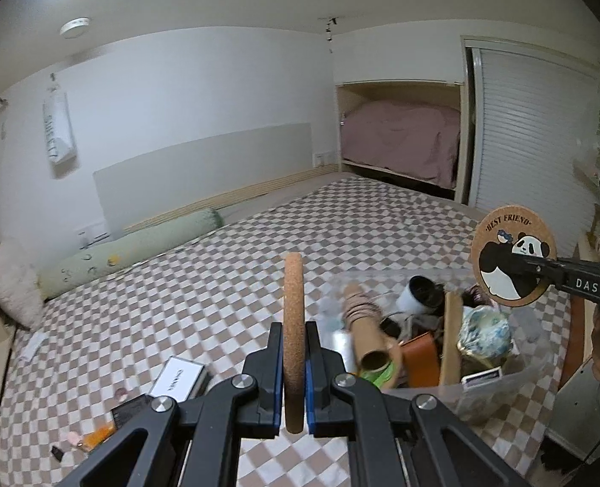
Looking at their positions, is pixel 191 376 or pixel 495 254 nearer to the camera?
pixel 495 254

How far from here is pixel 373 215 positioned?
111.4 cm

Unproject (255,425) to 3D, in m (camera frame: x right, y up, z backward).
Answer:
(-0.013, -0.052, -0.061)

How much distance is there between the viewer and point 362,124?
4.625 feet

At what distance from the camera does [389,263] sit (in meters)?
0.816

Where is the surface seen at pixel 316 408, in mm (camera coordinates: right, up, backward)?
(5, -48, -65)

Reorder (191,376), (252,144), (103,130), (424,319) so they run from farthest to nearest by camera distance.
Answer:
(252,144) > (103,130) > (191,376) > (424,319)

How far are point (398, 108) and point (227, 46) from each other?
0.948 meters

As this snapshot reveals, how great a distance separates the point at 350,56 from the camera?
1.220 meters

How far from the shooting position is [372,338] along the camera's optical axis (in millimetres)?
321

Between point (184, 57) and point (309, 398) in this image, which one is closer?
point (309, 398)

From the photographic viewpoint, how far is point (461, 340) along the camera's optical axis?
29.9cm

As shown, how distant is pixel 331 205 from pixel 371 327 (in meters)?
0.941

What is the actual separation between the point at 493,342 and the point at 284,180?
1325 mm

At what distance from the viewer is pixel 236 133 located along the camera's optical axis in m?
1.178

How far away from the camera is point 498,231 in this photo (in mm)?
201

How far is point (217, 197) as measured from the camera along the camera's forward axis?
1237mm

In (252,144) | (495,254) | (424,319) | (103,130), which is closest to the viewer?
(495,254)

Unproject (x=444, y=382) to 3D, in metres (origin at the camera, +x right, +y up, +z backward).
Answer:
(0.200, -0.184, -0.278)

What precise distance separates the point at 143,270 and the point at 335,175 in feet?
3.929

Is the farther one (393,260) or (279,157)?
(279,157)

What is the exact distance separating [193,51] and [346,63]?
2.836 feet

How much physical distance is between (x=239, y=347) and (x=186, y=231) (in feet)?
2.183
